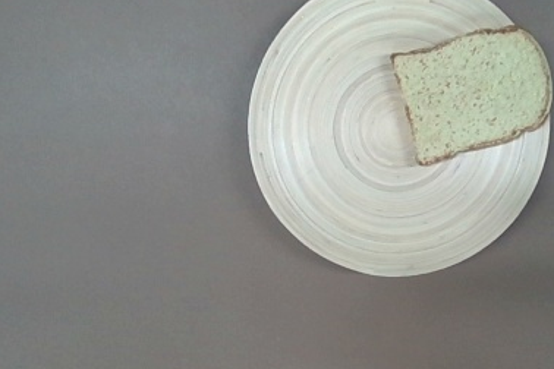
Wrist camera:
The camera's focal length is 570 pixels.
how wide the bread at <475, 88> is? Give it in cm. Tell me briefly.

Edge to edge, the bread at <475, 88> spans 14.1cm.

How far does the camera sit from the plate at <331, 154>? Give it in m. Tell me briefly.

Measured from the camera, the plate at <331, 154> is 0.603m away.

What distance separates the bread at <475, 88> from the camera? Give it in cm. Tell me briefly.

From the lens, the bread at <475, 88> is about 55.7cm away.

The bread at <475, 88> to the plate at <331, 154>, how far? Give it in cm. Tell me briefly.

The distance of the bread at <475, 88> from the plate at <331, 154> is about 16.1cm.

